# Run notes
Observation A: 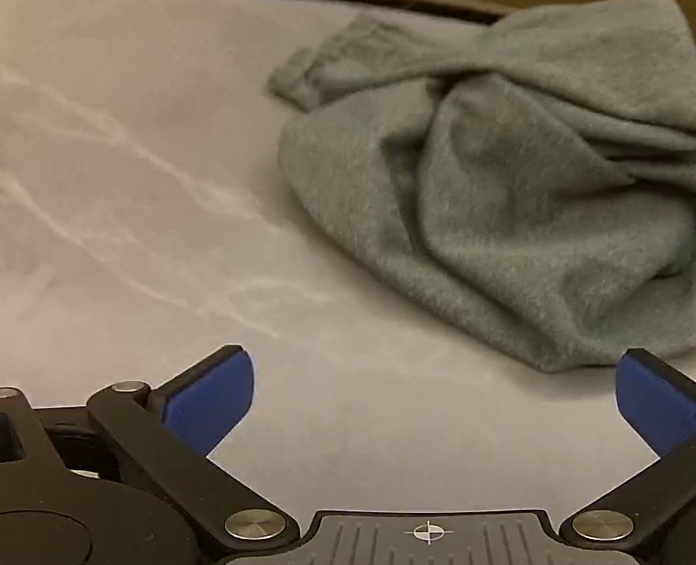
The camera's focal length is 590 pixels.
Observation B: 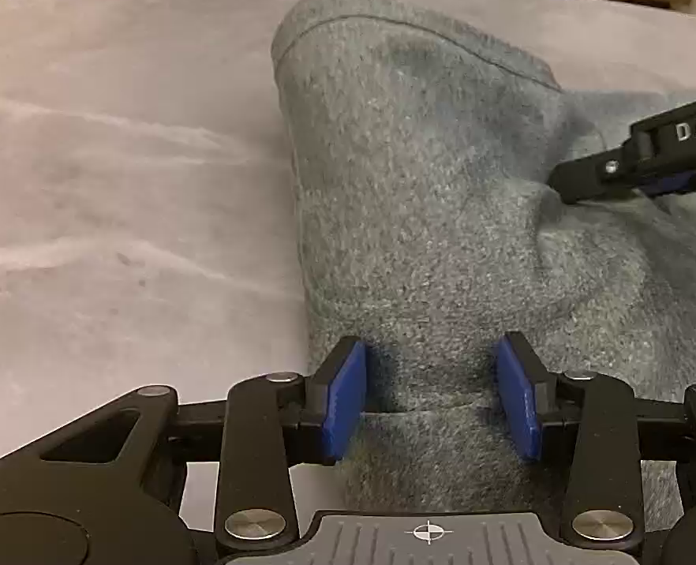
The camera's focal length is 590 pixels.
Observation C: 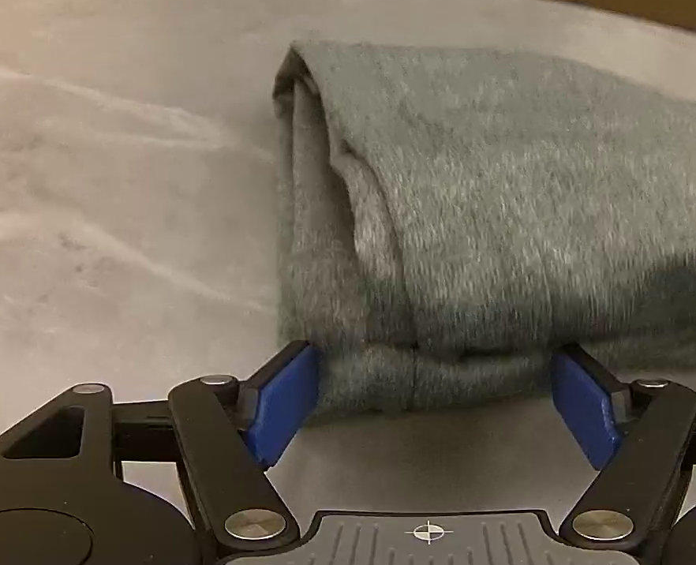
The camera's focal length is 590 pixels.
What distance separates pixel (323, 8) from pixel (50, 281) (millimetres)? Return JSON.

{"answer_mm": 315}

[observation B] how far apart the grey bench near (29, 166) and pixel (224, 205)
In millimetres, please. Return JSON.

{"answer_mm": 120}

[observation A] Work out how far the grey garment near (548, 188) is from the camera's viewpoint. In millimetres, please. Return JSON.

{"answer_mm": 303}

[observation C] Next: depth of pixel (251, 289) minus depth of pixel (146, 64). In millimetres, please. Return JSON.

{"answer_mm": -103}

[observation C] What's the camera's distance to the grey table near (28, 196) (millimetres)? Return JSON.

{"answer_mm": 238}

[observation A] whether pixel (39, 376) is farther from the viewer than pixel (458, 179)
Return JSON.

{"answer": false}

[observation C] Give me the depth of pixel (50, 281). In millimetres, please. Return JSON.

{"answer_mm": 208}

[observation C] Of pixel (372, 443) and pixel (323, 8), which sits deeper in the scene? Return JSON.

{"answer": "pixel (323, 8)"}

